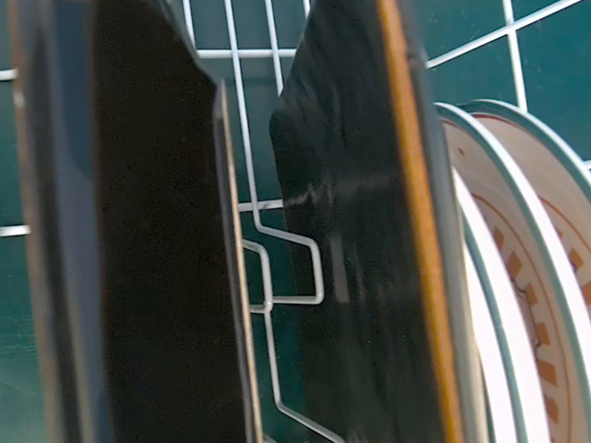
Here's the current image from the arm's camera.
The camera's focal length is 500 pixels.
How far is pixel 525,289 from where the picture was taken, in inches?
6.2 inches
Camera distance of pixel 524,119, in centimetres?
19.9 centimetres
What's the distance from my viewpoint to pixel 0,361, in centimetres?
22.2 centimetres
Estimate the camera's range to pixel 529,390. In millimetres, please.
132 millimetres
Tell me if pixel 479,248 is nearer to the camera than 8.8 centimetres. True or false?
false
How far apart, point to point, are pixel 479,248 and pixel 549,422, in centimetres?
4.5 centimetres
